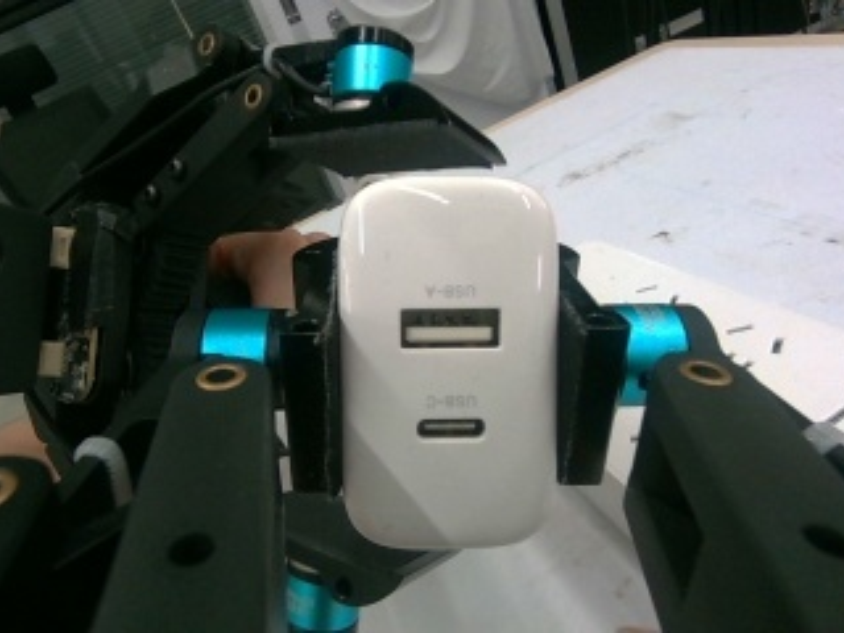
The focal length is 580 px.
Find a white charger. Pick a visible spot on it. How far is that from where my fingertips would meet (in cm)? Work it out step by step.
Where the fingertips would meet: at (430, 348), depth ≈ 11.2 cm
White charger: at (449, 283), depth ≈ 9.2 cm
Forward = object depth - fingertip depth = 9.2 - 11.2 = -2.0 cm
Right of the fingertips ≈ 0.2 cm
Down from the fingertips ≈ -1.2 cm
Distance = √(forward² + right² + down²) = √((-2.0)² + 0.2² + (-1.2)²) = 2.3 cm
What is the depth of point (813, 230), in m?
0.263
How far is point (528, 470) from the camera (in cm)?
9.4
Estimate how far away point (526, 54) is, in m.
1.738
